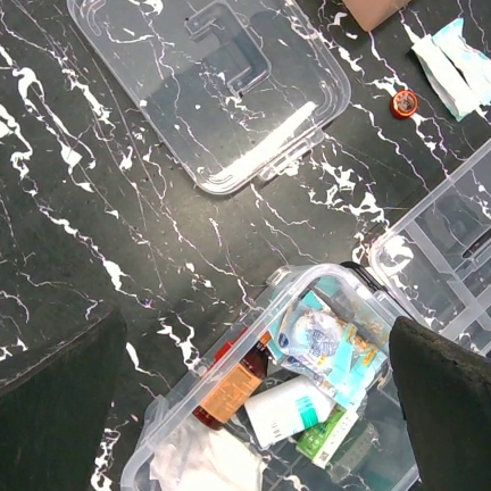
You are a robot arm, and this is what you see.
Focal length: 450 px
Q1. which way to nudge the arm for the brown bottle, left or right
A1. left

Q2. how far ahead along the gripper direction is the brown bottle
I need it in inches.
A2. 3.0 in

